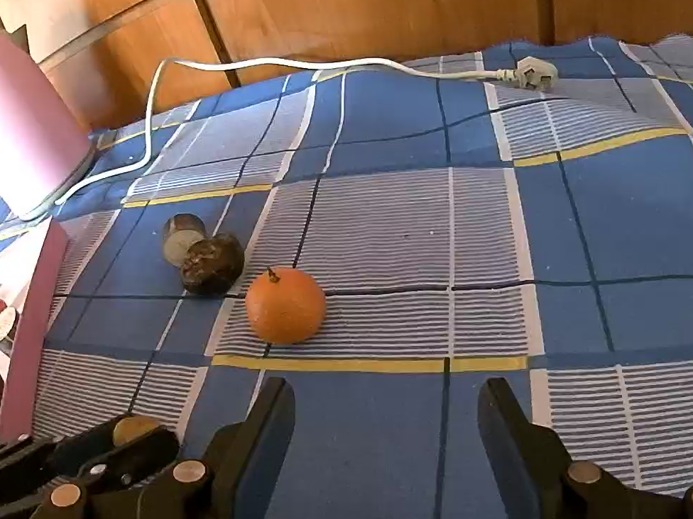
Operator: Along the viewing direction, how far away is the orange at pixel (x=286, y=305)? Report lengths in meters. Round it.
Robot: The camera sees the orange at pixel (x=286, y=305) at a depth of 0.20 meters.
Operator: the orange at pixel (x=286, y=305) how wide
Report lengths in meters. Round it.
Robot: A grasp on the orange at pixel (x=286, y=305) requires a jaw opening of about 0.04 meters.
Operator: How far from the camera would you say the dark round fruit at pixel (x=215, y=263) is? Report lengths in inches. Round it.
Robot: In camera coordinates, the dark round fruit at pixel (x=215, y=263) has a depth of 10 inches.
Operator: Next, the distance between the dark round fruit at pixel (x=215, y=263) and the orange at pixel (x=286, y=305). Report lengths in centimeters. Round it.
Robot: Taking depth into account, the dark round fruit at pixel (x=215, y=263) and the orange at pixel (x=286, y=305) are 7 centimeters apart.
